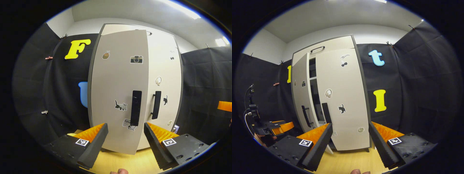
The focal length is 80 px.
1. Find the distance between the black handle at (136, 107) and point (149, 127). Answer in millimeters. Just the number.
164
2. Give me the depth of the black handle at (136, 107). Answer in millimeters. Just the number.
271
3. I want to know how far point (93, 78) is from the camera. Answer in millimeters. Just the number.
368
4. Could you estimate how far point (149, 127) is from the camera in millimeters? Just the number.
109
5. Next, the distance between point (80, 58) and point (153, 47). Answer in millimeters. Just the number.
771
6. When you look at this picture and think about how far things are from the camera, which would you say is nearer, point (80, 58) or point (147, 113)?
point (147, 113)
